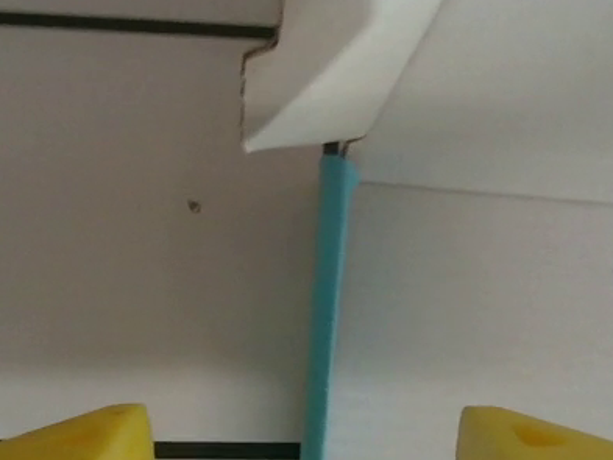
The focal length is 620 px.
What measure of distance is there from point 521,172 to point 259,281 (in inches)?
2.79

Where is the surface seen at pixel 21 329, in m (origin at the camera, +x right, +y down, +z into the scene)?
(-0.065, 0.023, 0.140)

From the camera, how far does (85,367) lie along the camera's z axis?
140 mm

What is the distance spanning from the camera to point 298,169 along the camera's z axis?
0.149 metres

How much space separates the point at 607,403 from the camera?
0.152m

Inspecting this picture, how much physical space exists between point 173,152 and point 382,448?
0.280 feet

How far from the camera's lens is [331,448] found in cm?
14.4

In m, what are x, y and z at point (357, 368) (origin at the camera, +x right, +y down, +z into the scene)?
(0.012, 0.033, 0.147)

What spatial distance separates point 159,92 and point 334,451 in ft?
0.309

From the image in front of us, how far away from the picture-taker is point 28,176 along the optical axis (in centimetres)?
14.3

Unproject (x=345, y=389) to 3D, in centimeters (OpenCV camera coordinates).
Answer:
(0.9, 3.7, 14.6)

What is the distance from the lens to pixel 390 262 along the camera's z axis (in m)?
0.150

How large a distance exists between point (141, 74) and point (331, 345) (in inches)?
3.12

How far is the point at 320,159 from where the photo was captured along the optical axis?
150mm

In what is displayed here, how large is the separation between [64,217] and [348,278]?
0.224ft

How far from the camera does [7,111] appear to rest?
0.143 m

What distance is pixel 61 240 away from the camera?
0.142 metres

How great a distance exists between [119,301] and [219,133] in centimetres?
4.6
